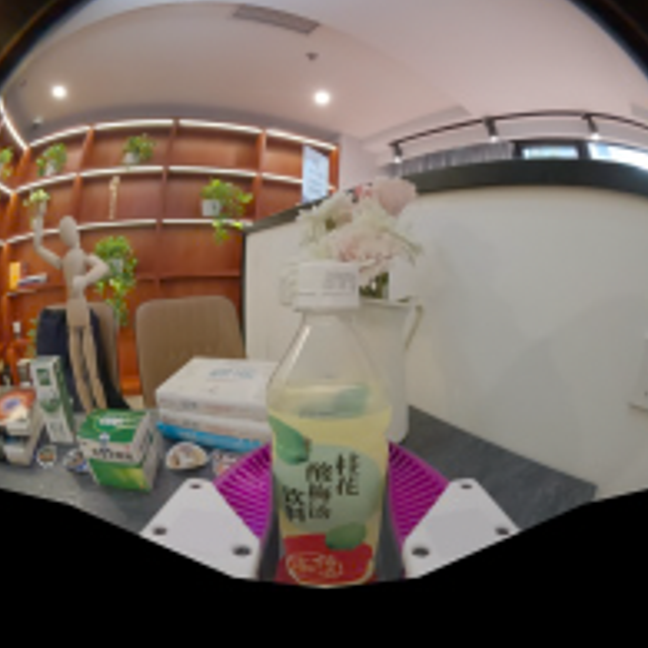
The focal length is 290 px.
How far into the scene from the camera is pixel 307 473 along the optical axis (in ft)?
0.315

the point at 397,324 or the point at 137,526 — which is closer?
the point at 137,526

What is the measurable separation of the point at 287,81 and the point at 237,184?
100.3 cm

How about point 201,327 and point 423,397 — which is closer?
point 423,397

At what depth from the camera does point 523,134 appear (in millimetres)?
1467

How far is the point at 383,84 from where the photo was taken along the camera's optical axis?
1553mm

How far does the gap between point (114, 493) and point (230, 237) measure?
2334mm

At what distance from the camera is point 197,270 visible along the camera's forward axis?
7.165 feet

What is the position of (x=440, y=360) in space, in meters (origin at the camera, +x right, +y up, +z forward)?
(0.190, -0.060, 0.447)

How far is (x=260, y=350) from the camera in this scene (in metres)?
1.158

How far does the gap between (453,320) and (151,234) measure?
2271mm

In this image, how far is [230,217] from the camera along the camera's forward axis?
214.6 cm

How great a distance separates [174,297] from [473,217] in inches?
88.37

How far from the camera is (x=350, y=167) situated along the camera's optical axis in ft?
8.381

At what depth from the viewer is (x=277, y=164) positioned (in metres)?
2.394

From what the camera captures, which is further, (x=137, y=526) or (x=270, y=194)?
(x=270, y=194)

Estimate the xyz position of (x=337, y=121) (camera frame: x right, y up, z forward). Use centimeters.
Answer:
(11.7, 188.6, 221.6)
